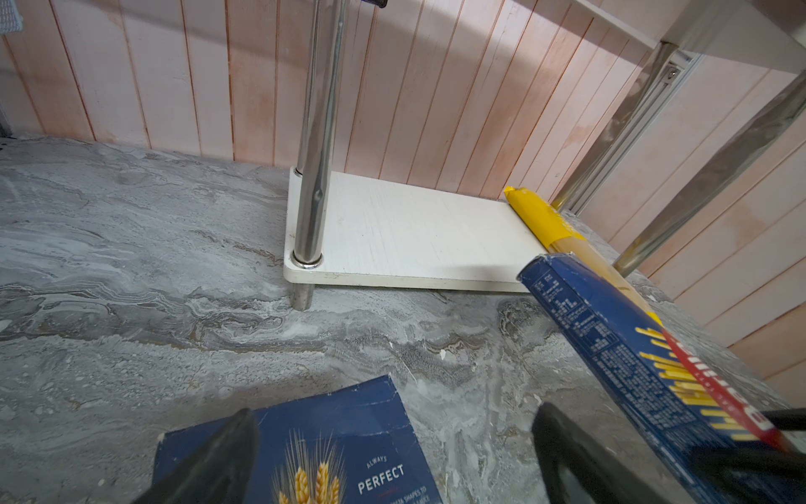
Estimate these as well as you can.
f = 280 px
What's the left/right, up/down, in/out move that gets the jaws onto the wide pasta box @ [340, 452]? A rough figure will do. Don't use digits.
One inch to the left / three inches down / two inches forward

